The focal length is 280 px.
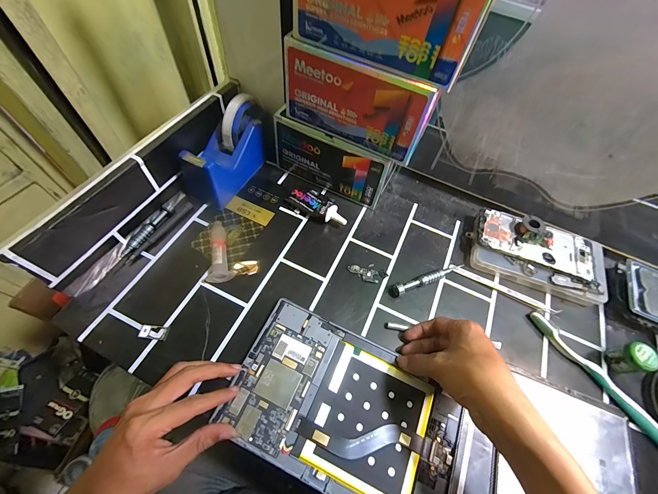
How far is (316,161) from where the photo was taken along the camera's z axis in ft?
1.36

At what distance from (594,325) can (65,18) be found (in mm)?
1010

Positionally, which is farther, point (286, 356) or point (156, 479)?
point (286, 356)

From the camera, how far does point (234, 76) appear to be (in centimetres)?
42.3

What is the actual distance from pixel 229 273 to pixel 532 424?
32.3 cm

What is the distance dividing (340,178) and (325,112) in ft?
0.31

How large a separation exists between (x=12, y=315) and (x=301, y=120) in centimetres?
101.1

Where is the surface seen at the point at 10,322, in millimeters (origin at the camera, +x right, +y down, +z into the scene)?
(-898, 212, 798)

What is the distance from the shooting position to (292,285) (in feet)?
1.21

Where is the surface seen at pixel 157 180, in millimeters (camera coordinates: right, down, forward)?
(-228, -89, 376)

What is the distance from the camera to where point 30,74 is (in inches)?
21.04

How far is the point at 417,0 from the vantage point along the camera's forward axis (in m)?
0.24

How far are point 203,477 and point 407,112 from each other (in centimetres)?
59.7

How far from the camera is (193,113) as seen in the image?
384 mm

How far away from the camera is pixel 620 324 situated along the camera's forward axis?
14.77 inches

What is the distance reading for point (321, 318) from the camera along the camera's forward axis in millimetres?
343

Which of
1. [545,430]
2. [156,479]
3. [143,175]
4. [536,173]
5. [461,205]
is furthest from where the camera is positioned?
[461,205]

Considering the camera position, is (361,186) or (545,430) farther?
(361,186)

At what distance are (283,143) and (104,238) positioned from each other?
0.26 meters

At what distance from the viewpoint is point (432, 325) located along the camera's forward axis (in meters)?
0.32

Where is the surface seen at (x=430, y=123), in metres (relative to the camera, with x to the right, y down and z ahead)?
(0.146, -0.177, 0.408)

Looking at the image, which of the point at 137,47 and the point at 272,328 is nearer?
the point at 272,328

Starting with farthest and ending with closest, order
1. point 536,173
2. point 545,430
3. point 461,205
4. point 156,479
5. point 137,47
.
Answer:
1. point 137,47
2. point 461,205
3. point 536,173
4. point 156,479
5. point 545,430
